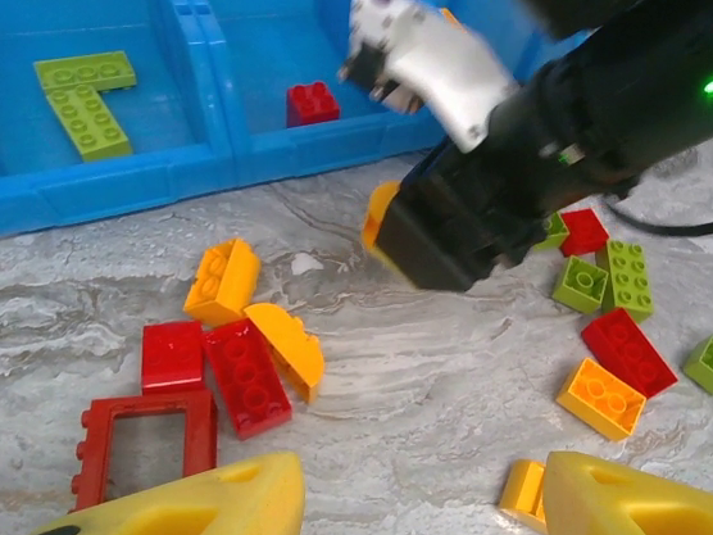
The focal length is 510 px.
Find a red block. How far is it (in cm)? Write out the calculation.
Position in the image: (613, 338)
Edges: (599, 318), (656, 394)
Span in the image = sqrt((656 - 599)**2 + (394 - 318)**2) = 95 px
Actual span ~ 6.3 cm
Distance = focal length * actual span / span in the image = 510 * 6.3 / 95 = 33.8 cm
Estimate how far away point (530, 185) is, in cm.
21.6
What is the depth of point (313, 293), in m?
0.348
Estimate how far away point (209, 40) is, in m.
0.292
